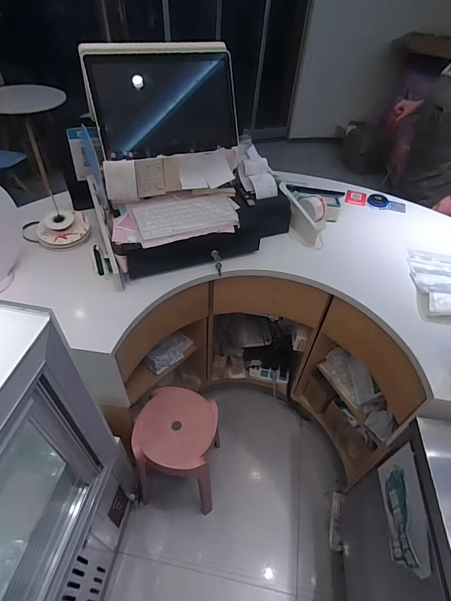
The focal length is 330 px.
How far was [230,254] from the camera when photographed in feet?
3.34

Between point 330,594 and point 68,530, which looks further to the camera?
point 330,594

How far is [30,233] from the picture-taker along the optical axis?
1090mm

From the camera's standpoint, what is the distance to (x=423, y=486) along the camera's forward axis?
0.69 meters

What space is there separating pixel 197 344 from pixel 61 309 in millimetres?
548

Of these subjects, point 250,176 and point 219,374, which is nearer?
point 250,176

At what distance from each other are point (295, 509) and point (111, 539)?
0.66 m

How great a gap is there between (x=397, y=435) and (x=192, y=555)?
86.6 centimetres

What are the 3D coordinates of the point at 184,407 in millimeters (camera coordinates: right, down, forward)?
(-139, 367, 1143)

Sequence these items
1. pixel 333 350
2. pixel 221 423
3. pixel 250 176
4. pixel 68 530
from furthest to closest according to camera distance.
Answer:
pixel 221 423
pixel 333 350
pixel 250 176
pixel 68 530

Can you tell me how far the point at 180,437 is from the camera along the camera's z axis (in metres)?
1.07

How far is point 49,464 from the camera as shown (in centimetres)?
128.6

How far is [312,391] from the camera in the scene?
140.2 centimetres

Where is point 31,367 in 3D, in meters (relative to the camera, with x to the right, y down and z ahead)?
(-0.295, 0.102, 0.507)

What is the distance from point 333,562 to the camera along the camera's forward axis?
1.12 meters

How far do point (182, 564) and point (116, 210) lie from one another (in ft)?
4.05

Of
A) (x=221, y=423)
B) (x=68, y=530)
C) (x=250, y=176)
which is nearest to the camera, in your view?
(x=68, y=530)

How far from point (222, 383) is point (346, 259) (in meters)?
0.81

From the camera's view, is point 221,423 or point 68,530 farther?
point 221,423

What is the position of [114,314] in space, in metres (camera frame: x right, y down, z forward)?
(-0.378, 0.049, 1.126)

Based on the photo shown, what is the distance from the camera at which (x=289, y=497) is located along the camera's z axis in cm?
129.1

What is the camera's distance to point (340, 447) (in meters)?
1.28

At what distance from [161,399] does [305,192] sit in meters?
0.93
